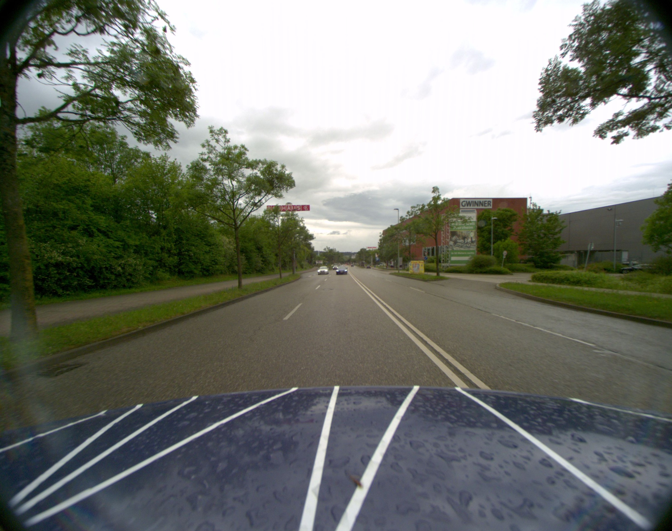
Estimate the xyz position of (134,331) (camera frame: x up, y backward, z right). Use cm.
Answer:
(-161, -598, -515)

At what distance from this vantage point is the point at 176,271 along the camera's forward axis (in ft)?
64.6

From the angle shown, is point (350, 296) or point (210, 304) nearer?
point (210, 304)

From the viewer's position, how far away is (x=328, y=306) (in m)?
9.75

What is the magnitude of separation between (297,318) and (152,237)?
16.5 m

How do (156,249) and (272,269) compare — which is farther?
(272,269)

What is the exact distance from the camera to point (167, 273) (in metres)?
18.9

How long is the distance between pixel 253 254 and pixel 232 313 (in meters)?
25.0

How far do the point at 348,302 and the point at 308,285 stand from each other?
32.1 feet

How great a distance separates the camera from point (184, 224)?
2106cm

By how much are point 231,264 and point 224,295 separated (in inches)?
714

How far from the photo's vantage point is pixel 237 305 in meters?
10.9

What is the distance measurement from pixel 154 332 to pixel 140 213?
13744 millimetres

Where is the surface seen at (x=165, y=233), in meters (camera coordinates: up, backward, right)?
(2.62, -18.02, -13.09)

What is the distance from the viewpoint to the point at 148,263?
50.5 ft

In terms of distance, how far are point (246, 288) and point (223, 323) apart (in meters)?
6.76

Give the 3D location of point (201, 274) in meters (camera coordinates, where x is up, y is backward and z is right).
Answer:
(-0.56, -22.03, -12.64)

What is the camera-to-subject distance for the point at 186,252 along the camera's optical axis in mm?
20567

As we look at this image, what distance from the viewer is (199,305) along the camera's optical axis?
9.28 metres

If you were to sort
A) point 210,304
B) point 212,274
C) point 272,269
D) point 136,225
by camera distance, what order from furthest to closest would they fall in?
point 272,269
point 212,274
point 136,225
point 210,304

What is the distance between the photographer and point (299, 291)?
52.0 feet

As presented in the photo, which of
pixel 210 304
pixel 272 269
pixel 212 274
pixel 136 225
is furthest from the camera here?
pixel 272 269

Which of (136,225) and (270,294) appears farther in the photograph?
(136,225)
